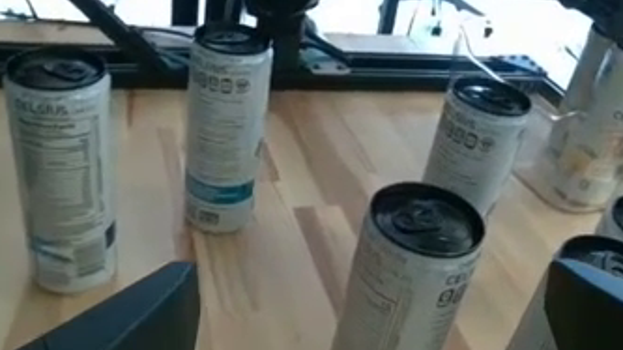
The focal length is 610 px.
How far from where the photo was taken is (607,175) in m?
0.575

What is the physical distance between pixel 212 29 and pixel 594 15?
335 millimetres

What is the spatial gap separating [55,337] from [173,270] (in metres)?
0.027

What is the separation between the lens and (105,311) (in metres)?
0.083

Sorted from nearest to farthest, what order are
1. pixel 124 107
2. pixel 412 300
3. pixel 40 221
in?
pixel 412 300, pixel 40 221, pixel 124 107

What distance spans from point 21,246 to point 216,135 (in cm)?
16.3

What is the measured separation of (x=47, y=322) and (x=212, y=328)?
10.4 centimetres

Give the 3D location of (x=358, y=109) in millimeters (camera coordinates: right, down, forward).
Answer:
(55, -76, 709)

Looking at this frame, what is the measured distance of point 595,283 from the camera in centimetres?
9.1

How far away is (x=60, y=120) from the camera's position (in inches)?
13.24

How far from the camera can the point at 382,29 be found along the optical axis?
9.359 ft

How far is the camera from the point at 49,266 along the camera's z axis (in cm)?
39.4

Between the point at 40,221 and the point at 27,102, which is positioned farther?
the point at 40,221

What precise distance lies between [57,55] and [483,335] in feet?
1.118

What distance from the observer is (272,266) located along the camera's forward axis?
0.464 meters

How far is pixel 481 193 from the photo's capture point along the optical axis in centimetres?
41.8

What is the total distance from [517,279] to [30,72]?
0.387m

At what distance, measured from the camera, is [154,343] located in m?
0.084

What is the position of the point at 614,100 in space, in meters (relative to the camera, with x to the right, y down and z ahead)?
(0.270, -0.067, 0.534)

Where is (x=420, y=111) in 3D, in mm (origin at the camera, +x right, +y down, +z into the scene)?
(130, -76, 728)

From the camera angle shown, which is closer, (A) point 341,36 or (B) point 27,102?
(B) point 27,102

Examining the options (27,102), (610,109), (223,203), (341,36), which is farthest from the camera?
(341,36)

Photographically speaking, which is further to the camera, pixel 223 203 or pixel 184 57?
pixel 184 57
